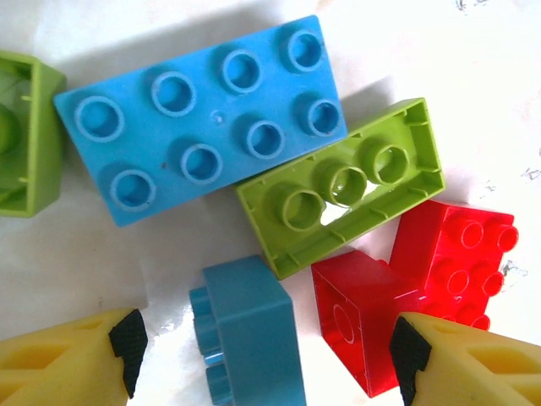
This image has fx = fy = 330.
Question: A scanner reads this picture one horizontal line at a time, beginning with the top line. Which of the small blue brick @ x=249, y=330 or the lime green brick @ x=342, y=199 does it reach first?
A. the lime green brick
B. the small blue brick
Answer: A.

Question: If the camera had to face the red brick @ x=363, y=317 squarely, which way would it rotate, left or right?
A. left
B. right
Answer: B.

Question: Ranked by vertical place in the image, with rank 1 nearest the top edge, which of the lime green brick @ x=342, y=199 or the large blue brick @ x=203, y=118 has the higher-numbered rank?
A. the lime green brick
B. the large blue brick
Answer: A.

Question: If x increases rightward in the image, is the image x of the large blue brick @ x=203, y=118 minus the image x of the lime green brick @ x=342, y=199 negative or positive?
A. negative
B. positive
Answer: A.

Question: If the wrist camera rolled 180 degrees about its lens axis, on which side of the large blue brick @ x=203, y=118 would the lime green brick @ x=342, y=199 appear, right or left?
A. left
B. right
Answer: A.

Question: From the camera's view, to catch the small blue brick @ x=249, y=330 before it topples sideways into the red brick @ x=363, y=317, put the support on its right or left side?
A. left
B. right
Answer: B.

